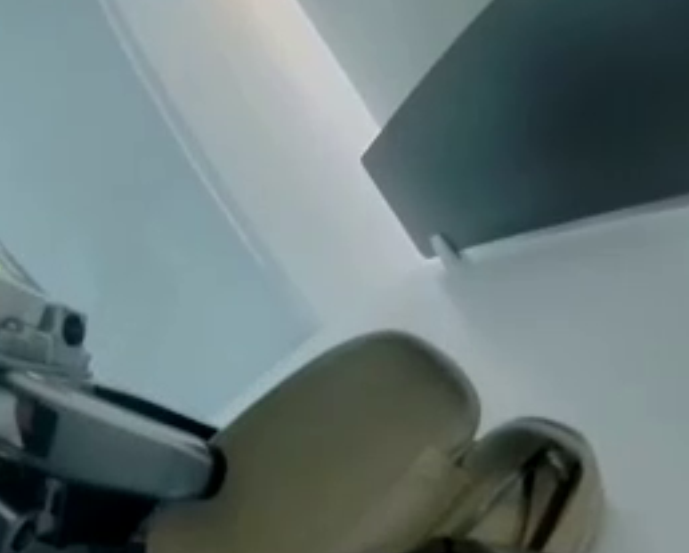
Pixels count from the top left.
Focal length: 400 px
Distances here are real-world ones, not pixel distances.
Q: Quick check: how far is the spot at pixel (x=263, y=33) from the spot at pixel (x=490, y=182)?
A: ~776 mm
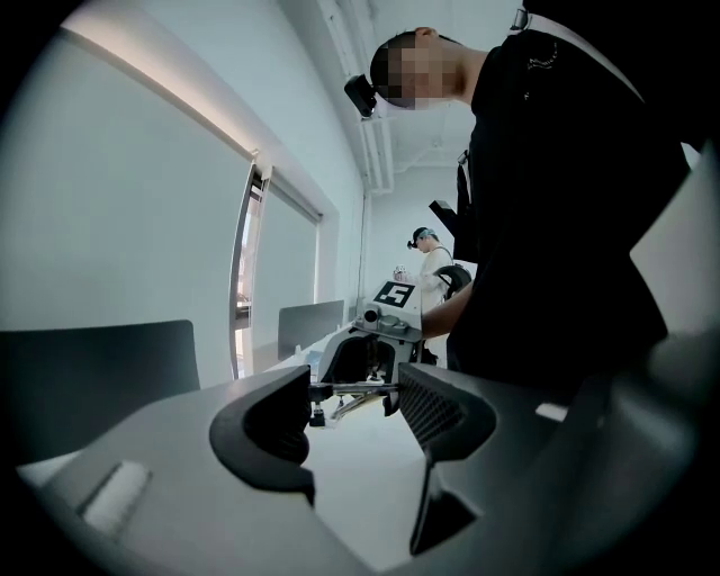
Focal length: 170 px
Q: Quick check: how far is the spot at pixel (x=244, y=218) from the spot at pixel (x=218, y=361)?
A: ~607 mm
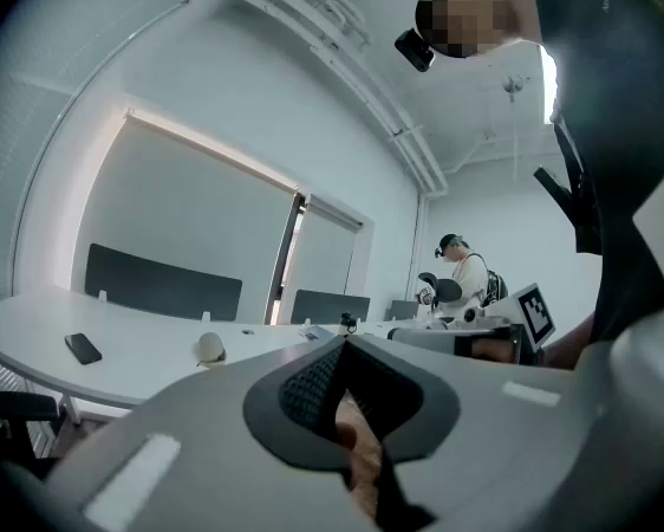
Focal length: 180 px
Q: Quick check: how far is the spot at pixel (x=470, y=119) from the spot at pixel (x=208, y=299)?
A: ~3047 mm
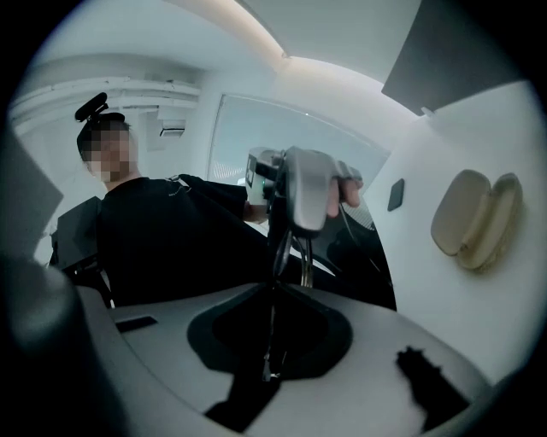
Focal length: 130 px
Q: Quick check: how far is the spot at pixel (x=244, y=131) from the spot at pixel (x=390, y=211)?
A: ~1250 mm
